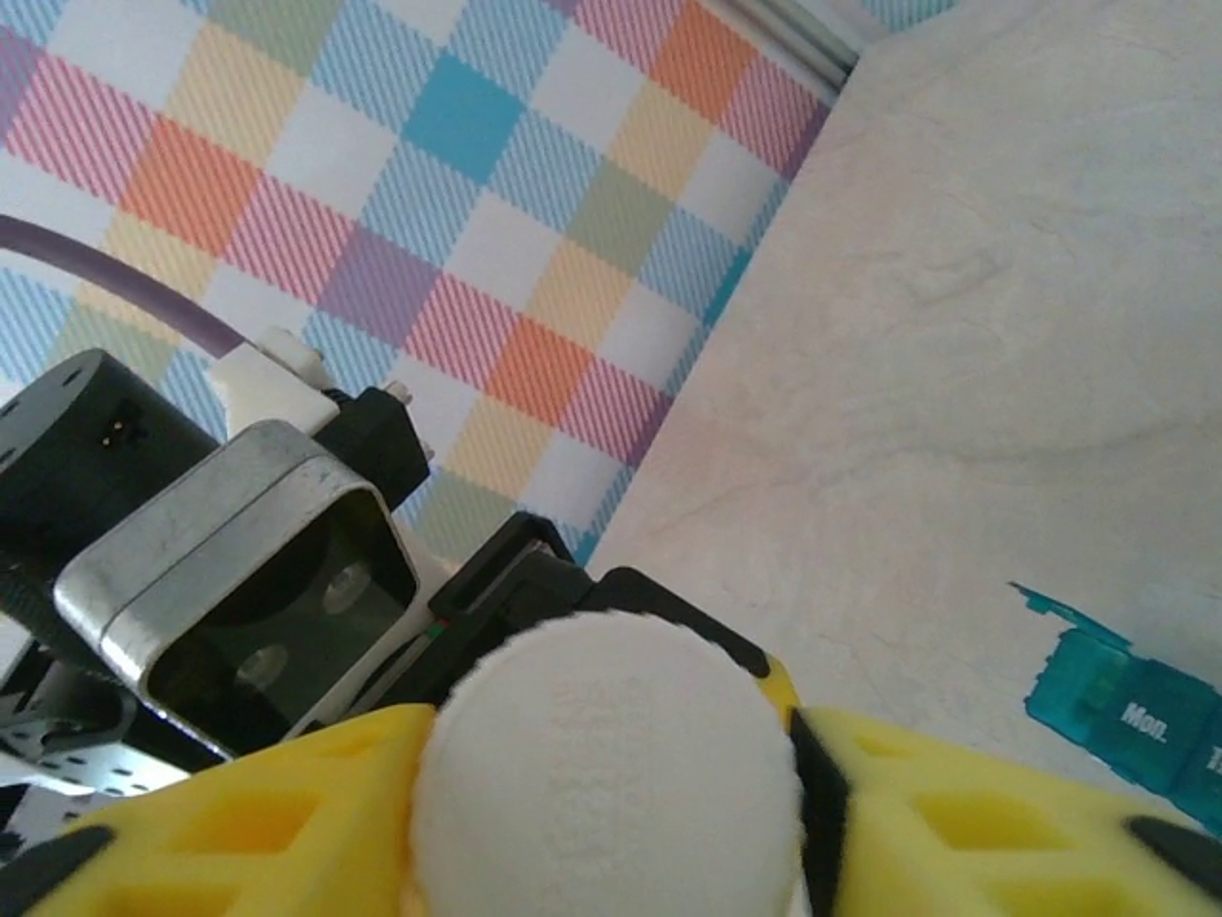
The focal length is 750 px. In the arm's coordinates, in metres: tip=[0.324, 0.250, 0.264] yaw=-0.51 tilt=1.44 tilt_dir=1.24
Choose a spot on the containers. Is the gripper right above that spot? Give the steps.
Containers: at (1127, 705)
Going straight down, the gripper lands at: (614, 744)
Gap right in the image ≈ -0.013 m, ignoring height (the point only appears right of the landing spot because of the viewpoint)
Gap up in the image ≈ 0.096 m
Image right, in the arm's axes = (cos(yaw), sin(yaw)) = (cos(-0.51), sin(-0.51)) = (0.873, -0.488)
Image up, in the arm's axes = (-sin(yaw), cos(yaw)) = (0.488, 0.873)
Move = gap right · image right + gap up · image up = -0.013 · (0.873, -0.488) + 0.096 · (0.488, 0.873) = (0.035, 0.090) m
New position = tip + move = (0.324, 0.250) + (0.035, 0.090) = (0.359, 0.340) m
Length of the move = √(0.035² + 0.090²) = 0.097 m
Lined up (within 0.02 m)? 0.097 ≥ 0.02, so no
